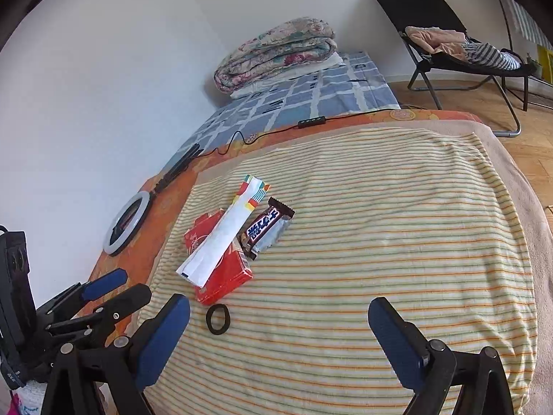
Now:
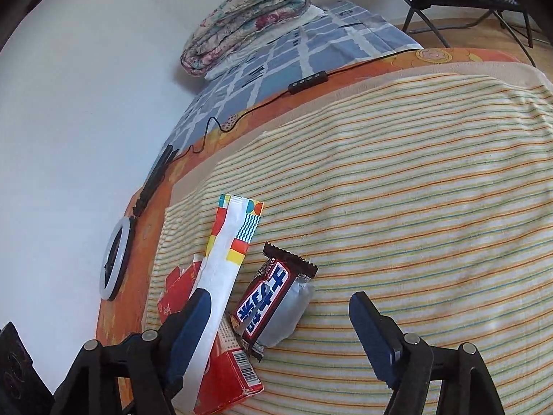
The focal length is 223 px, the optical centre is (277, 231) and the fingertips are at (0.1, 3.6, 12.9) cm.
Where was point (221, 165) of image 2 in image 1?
[245, 163]
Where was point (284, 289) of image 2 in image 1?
[275, 220]
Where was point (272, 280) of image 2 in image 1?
[270, 215]
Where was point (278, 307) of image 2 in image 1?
[270, 228]
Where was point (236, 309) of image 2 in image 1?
[246, 229]
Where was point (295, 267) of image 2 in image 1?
[283, 211]
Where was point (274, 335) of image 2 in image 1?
[265, 243]
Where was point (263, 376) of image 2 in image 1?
[254, 270]
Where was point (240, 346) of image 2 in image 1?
[243, 250]
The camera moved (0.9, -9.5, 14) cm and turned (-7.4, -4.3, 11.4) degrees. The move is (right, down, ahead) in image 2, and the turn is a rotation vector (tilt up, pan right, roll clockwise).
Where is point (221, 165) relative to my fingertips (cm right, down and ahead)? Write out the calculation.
Match in image 1: (245, 163)
Lens distortion: too large to triangulate
Depth: about 28.1 cm
Right of the camera: about -7.4 cm
Down from the camera: about -8.8 cm
From the fingertips = (right, down, depth) - fingertips = (-7.4, -8.8, 28.1) - (0.1, 3.6, 12.9) = (-7.5, -12.4, 15.2) cm
Would the fingertips close on that exact spot? no
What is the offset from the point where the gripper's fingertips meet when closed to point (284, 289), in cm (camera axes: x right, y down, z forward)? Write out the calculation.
Match in image 1: (275, 220)
Lens distortion: small
Without the rotation = (275, 220) rotated by (7.4, 4.3, -11.4) degrees = (287, 190)
Disparity in y = 190 - 289 = -99 px
Pixels from centre = 190 - 231 = -41 px
Depth = (focal length * move down - pixels from centre * move ahead) / disparity = (223 * (-9.5) - (-41) * 14) / (-99) = (-2118.5 - (-574)) / (-99) = -1544.5 / (-99) = 15.6 cm
Right of the camera = (x - centre x) * depth / focal length = (284 - 277) * 15.6 / 223 = 0.5 cm
Down from the camera = (y - centre y) * depth / focal length = (289 - 231) * 15.6 / 223 = 4.1 cm
From the fingertips = (right, down, depth) - fingertips = (0.5, 4.1, 15.6) - (0.1, 3.6, 12.9) = (0.4, 0.5, 2.7) cm
Would the fingertips close on that exact spot? no
